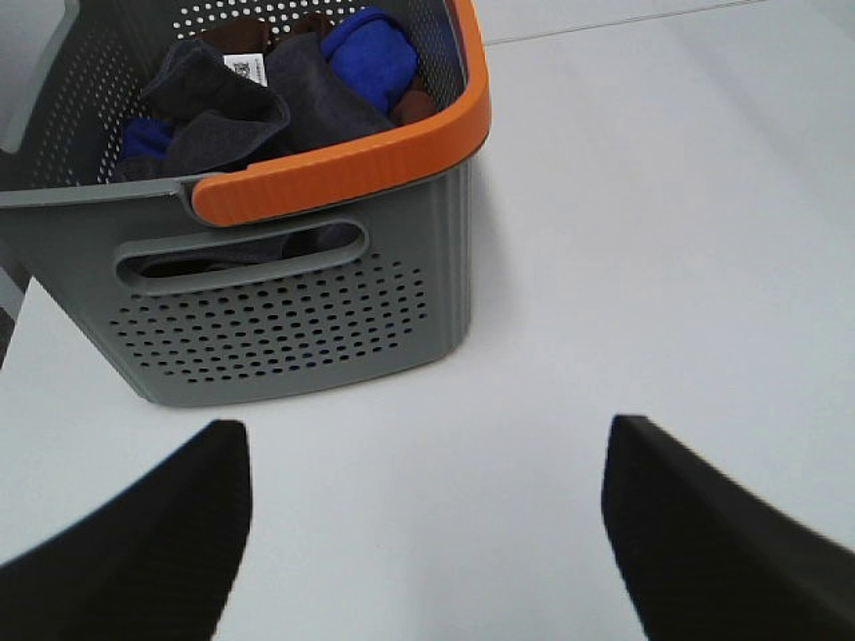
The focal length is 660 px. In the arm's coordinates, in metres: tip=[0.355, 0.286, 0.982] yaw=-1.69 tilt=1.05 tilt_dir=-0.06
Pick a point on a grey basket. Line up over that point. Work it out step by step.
Grey basket: pixel (369, 307)
Spot straight below the gripper: below the picture
Offset right in the picture: about -0.044 m
Offset up in the picture: about 0.176 m
Picture right, in the arm's axes = (cos(yaw), sin(yaw)) = (cos(-1.69), sin(-1.69)) = (-0.119, -0.993)
Picture up, in the arm's axes = (-sin(yaw), cos(yaw)) = (0.993, -0.119)
Move = offset right * picture right + offset up * picture up = -0.044 * (-0.119, -0.993) + 0.176 * (0.993, -0.119) = (0.180, 0.023) m
New position = tip + move = (0.355, 0.286) + (0.180, 0.023) = (0.535, 0.309) m
Distance to move = sqrt(0.180^2 + 0.023^2) = 0.181 m
Lined up before the move (within 0.02 m)? 0.181 >= 0.02, so no
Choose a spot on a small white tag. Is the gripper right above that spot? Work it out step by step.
Small white tag: pixel (247, 66)
Spot straight below the gripper: below the picture
Offset right in the picture: about -0.128 m
Offset up in the picture: about 0.342 m
Picture right, in the arm's axes = (cos(yaw), sin(yaw)) = (cos(-1.69), sin(-1.69)) = (-0.119, -0.993)
Picture up, in the arm's axes = (-sin(yaw), cos(yaw)) = (0.993, -0.119)
Move = offset right * picture right + offset up * picture up = -0.128 * (-0.119, -0.993) + 0.342 * (0.993, -0.119) = (0.355, 0.086) m
New position = tip + move = (0.355, 0.286) + (0.355, 0.086) = (0.710, 0.372) m
Distance to move = sqrt(0.355^2 + 0.086^2) = 0.365 m
Lined up (within 0.02 m)? 0.365 >= 0.02, so no
